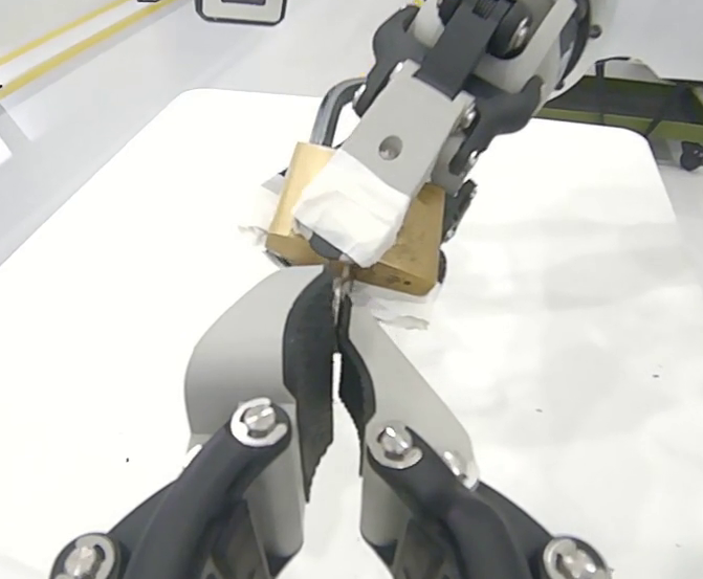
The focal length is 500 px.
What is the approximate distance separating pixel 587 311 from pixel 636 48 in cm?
20.4

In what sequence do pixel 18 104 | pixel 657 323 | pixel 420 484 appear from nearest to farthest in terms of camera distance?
pixel 420 484 → pixel 657 323 → pixel 18 104

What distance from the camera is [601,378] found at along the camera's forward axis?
0.346 metres

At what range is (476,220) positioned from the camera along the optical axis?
0.477 meters

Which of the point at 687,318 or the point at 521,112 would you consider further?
the point at 687,318

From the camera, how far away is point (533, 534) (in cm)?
7.7

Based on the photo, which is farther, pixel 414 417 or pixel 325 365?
pixel 325 365

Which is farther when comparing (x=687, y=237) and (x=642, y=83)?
(x=642, y=83)

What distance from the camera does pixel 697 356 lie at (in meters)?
0.360

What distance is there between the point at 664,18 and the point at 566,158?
0.332m

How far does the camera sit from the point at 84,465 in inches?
11.60

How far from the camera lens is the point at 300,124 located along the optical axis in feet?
1.994

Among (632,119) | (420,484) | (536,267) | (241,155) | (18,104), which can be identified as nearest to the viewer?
(420,484)

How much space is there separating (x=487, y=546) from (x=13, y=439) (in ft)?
1.115

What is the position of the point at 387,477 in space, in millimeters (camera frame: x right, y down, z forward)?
(6, 30, 79)

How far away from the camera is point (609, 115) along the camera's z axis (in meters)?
1.696

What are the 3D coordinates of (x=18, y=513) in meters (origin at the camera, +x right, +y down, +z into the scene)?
(-0.191, 0.128, 0.271)

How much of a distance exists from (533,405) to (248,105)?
509mm

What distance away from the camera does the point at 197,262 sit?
1.409 ft

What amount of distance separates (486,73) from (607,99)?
6.270ft

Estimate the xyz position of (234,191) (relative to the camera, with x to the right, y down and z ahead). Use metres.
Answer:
(-0.118, -0.099, 0.505)

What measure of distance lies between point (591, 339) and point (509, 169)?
0.777ft

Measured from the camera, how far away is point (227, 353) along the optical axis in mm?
97
